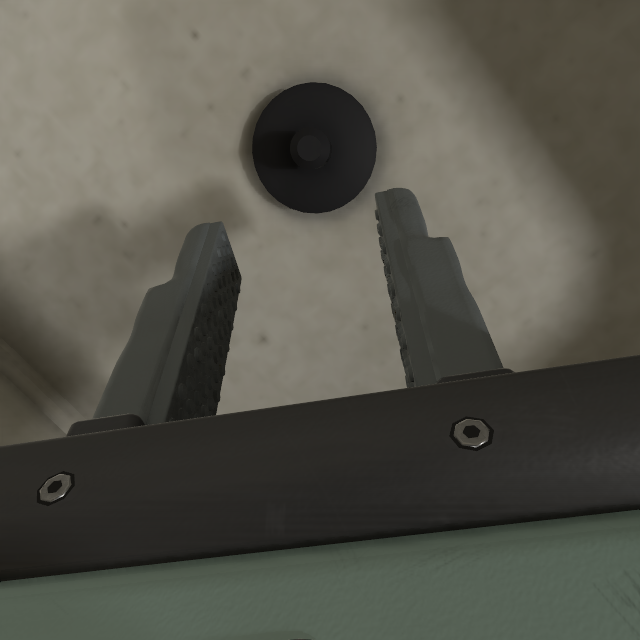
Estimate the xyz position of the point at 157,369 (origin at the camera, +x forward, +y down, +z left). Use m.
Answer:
(0.099, 0.009, 0.030)

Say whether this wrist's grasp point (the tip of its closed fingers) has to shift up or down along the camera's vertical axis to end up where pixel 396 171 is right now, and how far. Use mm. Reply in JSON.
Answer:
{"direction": "up", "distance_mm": 36}

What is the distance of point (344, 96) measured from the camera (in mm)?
196

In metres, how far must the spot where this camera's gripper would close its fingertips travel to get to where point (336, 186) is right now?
0.062

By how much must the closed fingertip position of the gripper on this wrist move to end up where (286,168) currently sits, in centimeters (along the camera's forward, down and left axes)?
(5.3, -3.5, 0.9)

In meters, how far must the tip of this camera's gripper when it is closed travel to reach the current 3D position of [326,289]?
0.077

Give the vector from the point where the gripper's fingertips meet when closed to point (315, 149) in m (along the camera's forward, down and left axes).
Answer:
(0.030, -0.035, -0.003)

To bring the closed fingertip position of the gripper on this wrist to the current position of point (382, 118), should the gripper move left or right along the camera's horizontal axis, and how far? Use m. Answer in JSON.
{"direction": "right", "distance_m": 0.029}

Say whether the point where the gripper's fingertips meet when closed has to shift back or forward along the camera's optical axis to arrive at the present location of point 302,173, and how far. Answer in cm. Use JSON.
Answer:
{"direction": "forward", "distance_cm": 5.3}

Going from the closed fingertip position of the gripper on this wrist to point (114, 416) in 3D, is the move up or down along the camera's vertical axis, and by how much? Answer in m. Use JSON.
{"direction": "down", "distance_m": 0.039}

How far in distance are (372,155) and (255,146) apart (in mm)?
45

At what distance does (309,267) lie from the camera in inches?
8.83

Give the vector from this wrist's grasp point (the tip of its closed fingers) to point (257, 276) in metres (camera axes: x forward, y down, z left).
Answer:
(0.076, 0.005, 0.022)

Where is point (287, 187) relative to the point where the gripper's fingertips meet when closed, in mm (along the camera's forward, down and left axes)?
(55, -28, 8)

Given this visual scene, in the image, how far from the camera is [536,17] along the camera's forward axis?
0.634 ft

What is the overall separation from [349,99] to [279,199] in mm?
45

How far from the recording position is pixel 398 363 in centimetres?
23.4

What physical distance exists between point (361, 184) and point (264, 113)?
45 millimetres

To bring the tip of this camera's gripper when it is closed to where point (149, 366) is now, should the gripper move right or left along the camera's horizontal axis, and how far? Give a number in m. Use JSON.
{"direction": "left", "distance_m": 0.028}

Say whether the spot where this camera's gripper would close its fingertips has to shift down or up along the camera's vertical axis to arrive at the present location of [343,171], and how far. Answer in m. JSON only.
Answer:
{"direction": "up", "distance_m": 0.033}
